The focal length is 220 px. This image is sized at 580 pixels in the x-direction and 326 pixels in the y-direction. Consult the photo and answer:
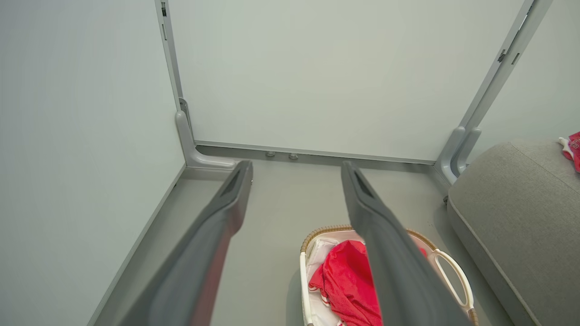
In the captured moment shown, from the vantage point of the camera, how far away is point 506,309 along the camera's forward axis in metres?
0.470

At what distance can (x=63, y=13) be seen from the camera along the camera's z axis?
268 mm

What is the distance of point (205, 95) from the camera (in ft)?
2.409

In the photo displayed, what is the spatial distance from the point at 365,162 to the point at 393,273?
3.115ft

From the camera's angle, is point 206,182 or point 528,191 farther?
point 206,182

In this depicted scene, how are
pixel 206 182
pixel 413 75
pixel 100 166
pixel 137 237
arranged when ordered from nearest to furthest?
pixel 100 166
pixel 137 237
pixel 413 75
pixel 206 182

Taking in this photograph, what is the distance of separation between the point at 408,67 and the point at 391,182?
0.421 meters

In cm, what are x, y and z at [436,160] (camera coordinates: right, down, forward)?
(58.7, -5.0, 88.2)

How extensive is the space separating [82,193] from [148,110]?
23.7 cm

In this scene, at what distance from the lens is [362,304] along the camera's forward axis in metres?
0.435

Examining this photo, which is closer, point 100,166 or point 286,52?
point 100,166

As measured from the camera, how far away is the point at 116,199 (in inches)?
16.27

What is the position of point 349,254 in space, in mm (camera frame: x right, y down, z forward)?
(130, 184, 493)

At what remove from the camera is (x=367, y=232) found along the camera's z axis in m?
0.092

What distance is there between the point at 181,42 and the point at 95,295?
656 millimetres

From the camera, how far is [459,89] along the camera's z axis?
70.8 cm

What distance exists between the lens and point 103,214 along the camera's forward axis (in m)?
0.381

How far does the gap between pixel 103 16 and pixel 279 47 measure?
16.62 inches

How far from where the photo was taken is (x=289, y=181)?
0.837 meters

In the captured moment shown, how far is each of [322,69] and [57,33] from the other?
593mm

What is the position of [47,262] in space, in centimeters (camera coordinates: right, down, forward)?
(-32.9, 12.3, 27.7)

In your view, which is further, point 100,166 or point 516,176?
point 516,176

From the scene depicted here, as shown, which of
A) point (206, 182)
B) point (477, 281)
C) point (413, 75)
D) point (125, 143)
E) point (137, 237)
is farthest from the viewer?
point (206, 182)
